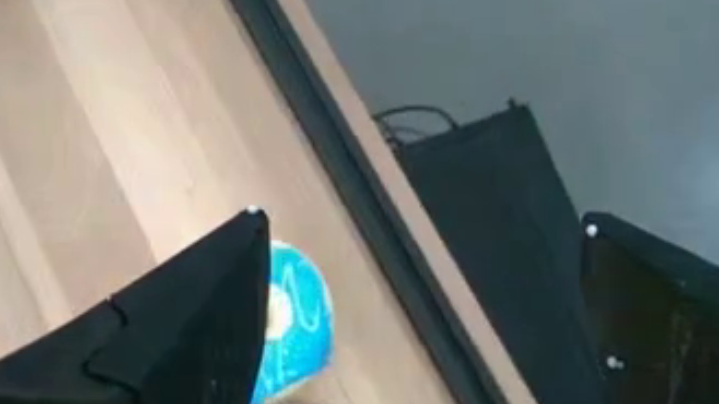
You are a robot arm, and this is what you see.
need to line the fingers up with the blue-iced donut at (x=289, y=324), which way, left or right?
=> left
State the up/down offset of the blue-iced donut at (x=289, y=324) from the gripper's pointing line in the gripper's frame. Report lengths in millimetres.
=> 145 down
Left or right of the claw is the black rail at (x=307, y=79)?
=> left
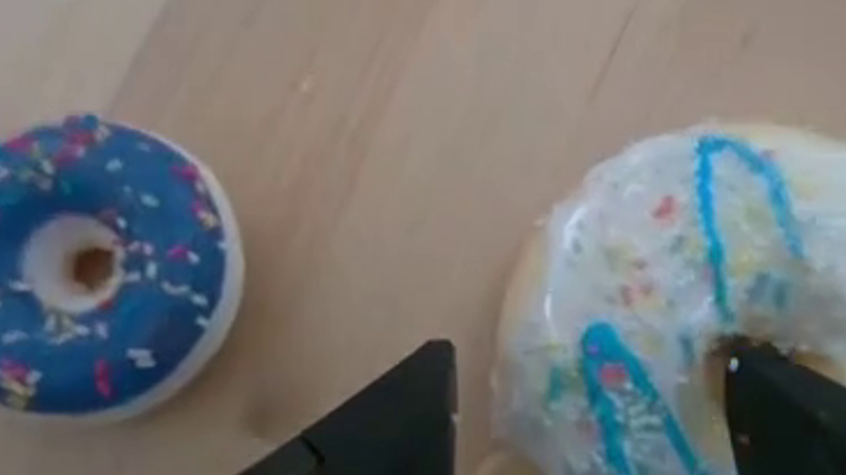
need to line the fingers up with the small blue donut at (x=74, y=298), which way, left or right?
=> left
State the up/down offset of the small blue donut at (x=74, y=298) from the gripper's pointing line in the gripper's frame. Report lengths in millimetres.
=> 10 up
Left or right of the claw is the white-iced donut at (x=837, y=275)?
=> right
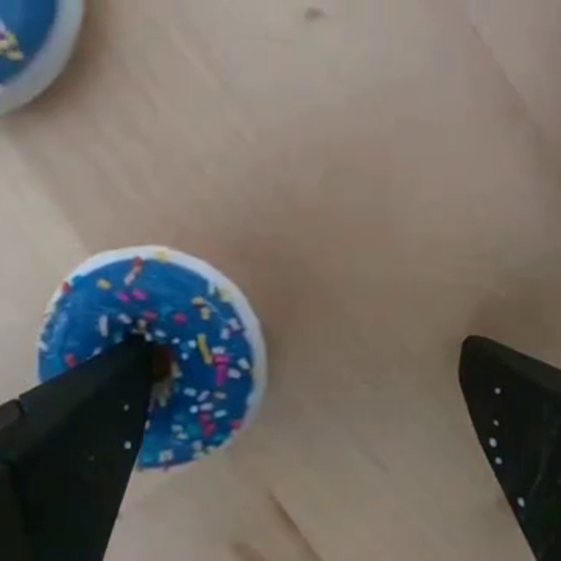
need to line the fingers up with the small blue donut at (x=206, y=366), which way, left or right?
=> left
